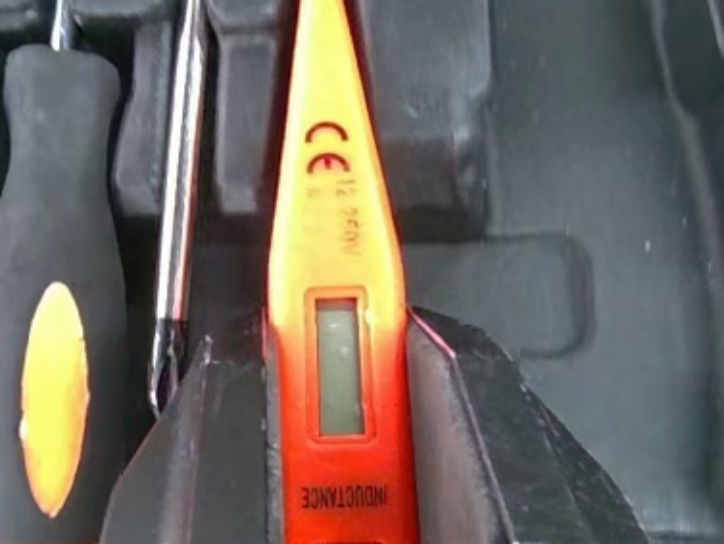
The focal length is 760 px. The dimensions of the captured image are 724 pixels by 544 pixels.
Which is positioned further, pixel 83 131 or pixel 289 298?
pixel 83 131

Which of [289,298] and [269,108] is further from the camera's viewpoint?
[269,108]

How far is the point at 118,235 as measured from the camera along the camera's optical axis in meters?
0.118

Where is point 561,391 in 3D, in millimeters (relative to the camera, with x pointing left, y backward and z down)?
(-30, -120, 18)

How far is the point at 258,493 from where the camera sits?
62 mm

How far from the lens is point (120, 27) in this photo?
0.396 feet

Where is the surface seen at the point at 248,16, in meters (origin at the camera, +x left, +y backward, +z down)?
(0.018, -0.118, -0.040)

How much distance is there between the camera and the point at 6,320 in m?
0.105

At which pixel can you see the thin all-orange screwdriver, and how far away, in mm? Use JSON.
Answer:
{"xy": [321, 239], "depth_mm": 96}

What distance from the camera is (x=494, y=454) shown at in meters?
0.067

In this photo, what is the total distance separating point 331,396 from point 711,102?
0.078 meters

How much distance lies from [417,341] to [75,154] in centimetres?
6.3

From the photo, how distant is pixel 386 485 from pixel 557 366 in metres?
0.046

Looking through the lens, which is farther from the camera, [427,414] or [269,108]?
[269,108]

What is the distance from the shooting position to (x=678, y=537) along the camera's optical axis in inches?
4.47

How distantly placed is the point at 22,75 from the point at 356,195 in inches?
2.33

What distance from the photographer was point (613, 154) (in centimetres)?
12.9

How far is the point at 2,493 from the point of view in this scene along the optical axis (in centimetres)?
10.0
